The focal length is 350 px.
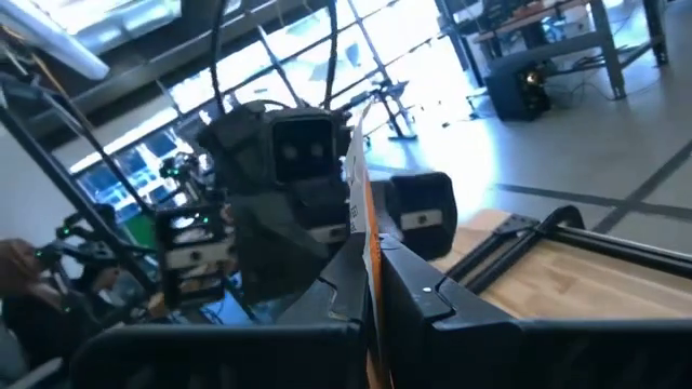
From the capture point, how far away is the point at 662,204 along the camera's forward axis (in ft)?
5.336

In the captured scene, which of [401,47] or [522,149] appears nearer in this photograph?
[522,149]

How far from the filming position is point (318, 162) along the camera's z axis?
23.4 centimetres

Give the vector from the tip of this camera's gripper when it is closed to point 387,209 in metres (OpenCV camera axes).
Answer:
(0.015, -0.008, 0.097)

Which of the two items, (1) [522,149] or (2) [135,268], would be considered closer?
(2) [135,268]

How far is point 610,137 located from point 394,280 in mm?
2861

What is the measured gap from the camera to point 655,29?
2749 mm

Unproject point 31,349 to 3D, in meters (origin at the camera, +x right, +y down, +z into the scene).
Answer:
(-1.312, 0.666, 1.469)

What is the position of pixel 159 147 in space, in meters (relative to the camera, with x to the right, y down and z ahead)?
(-2.031, -0.488, 3.864)

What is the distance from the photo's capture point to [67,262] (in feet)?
5.053

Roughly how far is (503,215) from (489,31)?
3.244m

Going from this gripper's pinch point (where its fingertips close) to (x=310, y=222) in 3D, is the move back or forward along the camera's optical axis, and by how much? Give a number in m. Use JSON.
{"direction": "forward", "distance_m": 0.108}

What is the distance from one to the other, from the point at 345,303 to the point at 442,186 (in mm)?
185

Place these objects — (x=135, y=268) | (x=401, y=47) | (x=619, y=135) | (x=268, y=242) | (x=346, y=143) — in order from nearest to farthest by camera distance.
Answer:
1. (x=268, y=242)
2. (x=346, y=143)
3. (x=135, y=268)
4. (x=619, y=135)
5. (x=401, y=47)

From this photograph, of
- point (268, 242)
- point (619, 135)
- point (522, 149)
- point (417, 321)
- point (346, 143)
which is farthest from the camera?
point (522, 149)

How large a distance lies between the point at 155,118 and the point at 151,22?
100.7 centimetres

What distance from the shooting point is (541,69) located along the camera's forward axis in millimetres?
3057

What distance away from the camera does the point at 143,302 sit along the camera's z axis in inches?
55.31

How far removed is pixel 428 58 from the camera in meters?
4.298

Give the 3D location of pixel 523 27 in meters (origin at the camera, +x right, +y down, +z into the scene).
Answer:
(1.609, -1.464, 3.110)

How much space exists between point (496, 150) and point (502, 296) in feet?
8.864

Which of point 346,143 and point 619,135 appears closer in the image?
point 346,143

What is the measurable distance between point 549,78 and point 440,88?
1.373 meters

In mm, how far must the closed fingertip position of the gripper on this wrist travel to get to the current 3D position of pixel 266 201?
96

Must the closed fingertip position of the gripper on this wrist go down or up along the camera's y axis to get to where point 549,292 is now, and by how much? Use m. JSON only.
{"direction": "down", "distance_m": 0.129}

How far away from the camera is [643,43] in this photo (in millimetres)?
2733

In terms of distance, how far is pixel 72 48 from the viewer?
9.881ft
